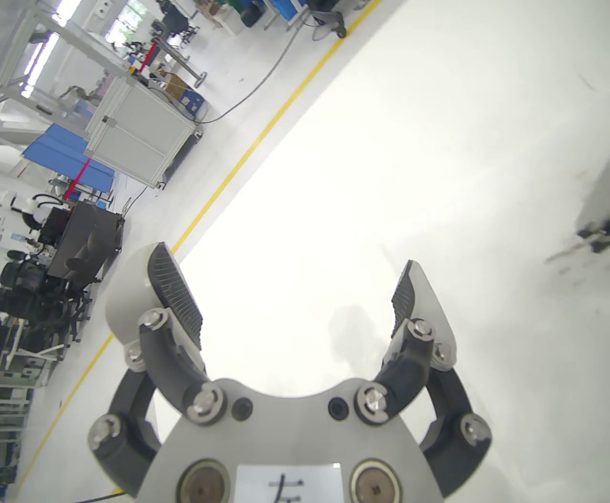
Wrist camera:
Between the point at 311,321 and the point at 275,256, the nearer to the camera turns out to be the point at 311,321.
The point at 531,307 and the point at 135,155 are 3310 mm apart.
Measured point to point, the point at 375,276 and the point at 286,13 are 3293 mm apart.
The distance separating the point at 311,321 and the point at 275,256 is roughly 106 mm.
The nearer to the camera, of the point at 286,13 and the point at 375,276, is the point at 375,276.
The z-distance from the camera to the point at 465,350 is 166 mm.
Of the point at 135,155 and the point at 531,307, the more remote from the camera is the point at 135,155.
